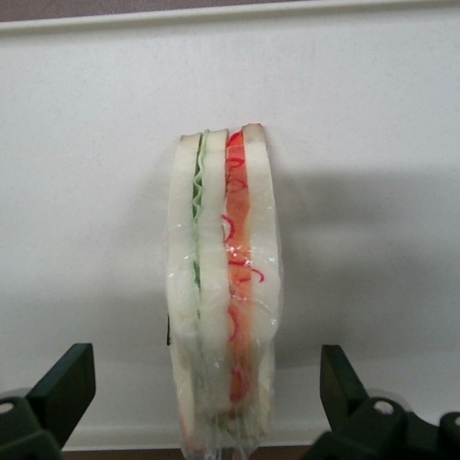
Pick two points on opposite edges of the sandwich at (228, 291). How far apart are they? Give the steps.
True size: about 4.9 cm
Edges: (166, 291), (281, 291)
Size in the image = 281 - 166 = 115 px
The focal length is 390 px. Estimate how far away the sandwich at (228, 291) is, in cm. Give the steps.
Distance from the camera = focal length * true size / size in the image = 390 * 4.9 / 115 = 16.6 cm
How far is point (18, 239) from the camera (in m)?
0.23
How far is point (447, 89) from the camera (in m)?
0.20
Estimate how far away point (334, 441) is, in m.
0.09
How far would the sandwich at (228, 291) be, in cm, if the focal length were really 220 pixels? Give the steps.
Distance from the camera = focal length * true size / size in the image = 220 * 4.9 / 115 = 9.4 cm
